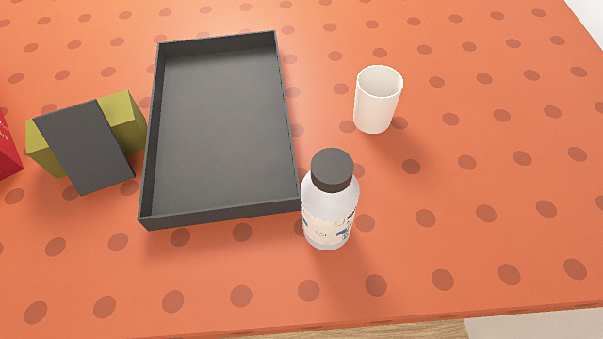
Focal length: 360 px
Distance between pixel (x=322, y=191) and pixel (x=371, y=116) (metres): 0.150
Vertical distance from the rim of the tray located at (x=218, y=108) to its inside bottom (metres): 0.024
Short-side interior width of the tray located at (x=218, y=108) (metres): 0.144
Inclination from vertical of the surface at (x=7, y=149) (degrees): 0
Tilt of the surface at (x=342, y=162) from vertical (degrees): 90
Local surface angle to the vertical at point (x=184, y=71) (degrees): 90
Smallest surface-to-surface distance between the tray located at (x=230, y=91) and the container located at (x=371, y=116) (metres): 0.072
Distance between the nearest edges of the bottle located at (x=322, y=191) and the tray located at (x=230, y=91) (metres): 0.007
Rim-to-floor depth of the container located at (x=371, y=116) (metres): 0.054
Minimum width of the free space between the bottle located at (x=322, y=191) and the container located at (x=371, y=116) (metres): 0.098
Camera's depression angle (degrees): 58
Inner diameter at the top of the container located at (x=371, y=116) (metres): 0.044
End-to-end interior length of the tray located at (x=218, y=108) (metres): 0.239
